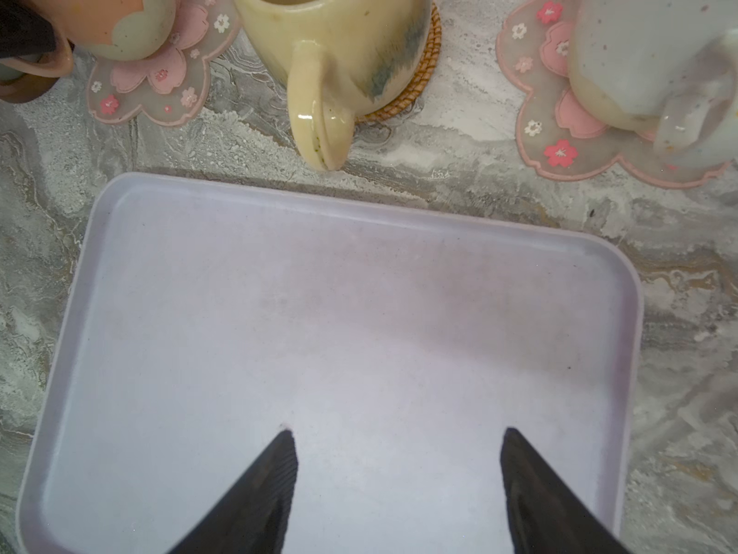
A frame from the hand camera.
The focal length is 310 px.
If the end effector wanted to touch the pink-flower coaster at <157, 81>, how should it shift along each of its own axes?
Left 0.201 meters, up 0.105 meters and forward 0.234 meters
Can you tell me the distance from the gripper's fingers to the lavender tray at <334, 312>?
Around 0.123 meters
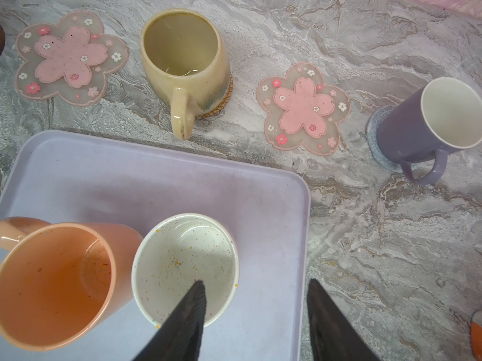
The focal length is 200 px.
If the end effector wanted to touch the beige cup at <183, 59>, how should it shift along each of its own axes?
Left 0.095 meters, up 0.098 meters and forward 0.241 meters
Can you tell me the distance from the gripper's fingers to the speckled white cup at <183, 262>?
Around 0.186 meters
